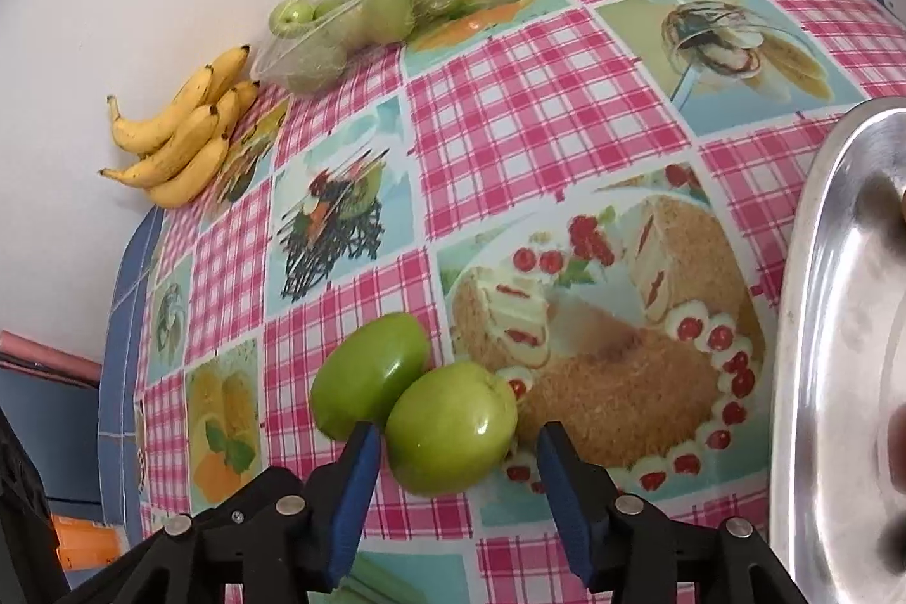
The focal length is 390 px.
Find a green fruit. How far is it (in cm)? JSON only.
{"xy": [381, 357], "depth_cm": 13.4}
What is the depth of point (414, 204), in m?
0.181
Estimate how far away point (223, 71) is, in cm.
29.1
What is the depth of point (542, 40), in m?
0.168
